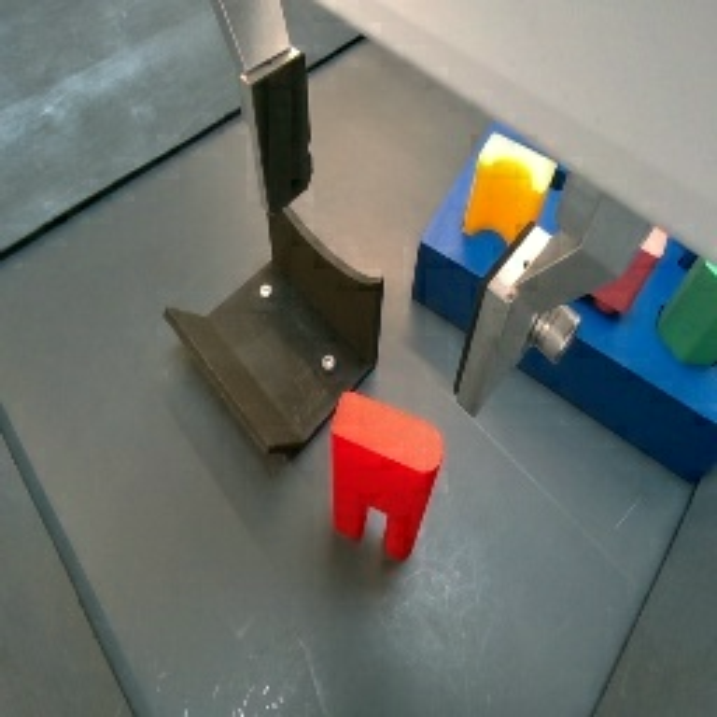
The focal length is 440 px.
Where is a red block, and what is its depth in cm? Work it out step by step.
Location: (387, 460)
Endpoints: (333, 462), (429, 494)
Apparent size = √((429 − 333)² + (494 − 462)²) = 101 px
Real size ≈ 4.9 cm
Depth = focal length × real size / apparent size = 440 × 4.9 / 101 = 21.3 cm
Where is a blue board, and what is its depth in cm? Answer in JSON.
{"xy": [617, 371], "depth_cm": 29.2}
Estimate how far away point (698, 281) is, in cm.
26.6
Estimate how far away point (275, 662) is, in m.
0.252
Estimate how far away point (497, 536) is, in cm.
28.7
